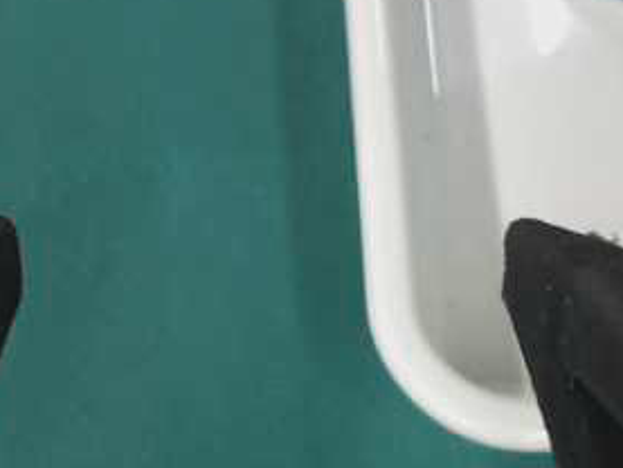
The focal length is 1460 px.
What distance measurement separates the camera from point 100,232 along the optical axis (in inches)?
13.34

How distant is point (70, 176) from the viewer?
345mm

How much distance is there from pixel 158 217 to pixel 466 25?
10.0cm

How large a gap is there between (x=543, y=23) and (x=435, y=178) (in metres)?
0.059

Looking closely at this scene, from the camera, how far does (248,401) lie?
32.3 cm

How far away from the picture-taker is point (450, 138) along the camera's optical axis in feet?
1.199

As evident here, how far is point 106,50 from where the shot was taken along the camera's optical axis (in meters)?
0.364

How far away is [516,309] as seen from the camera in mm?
152

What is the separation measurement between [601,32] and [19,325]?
171 millimetres

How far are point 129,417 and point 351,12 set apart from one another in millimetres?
103

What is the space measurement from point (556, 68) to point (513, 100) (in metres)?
0.016

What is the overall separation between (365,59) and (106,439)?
10.0cm

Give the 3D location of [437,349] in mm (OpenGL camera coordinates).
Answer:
(25, -23, -296)

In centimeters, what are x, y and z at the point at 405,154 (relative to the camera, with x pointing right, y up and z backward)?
(2.1, 1.7, -31.8)

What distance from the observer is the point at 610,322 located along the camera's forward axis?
0.392ft

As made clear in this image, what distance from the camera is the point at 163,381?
0.323 metres

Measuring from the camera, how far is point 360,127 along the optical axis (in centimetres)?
31.7

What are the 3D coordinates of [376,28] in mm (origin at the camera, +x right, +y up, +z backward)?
(15, 46, -327)
